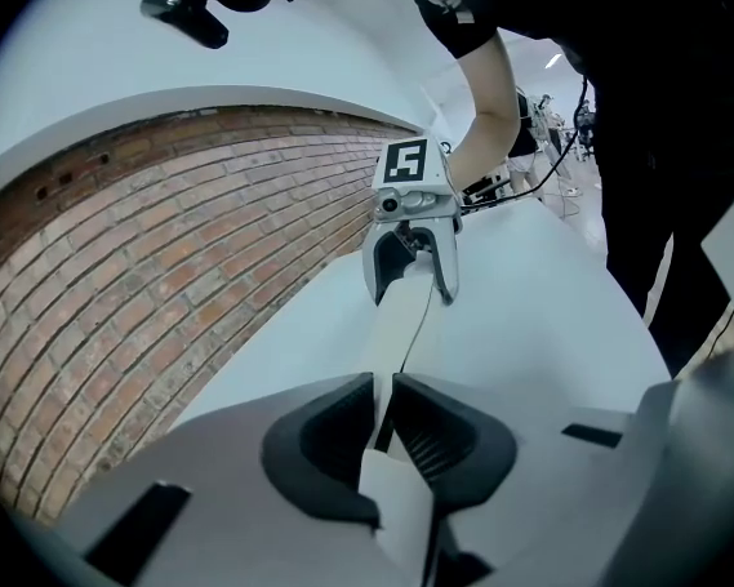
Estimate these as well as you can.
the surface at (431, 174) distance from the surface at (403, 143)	57 mm.
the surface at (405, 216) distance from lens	214 mm.
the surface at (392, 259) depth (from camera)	251 mm.
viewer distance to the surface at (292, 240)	688 mm.
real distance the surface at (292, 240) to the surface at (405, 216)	585 mm.
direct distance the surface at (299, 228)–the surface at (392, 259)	590 mm.
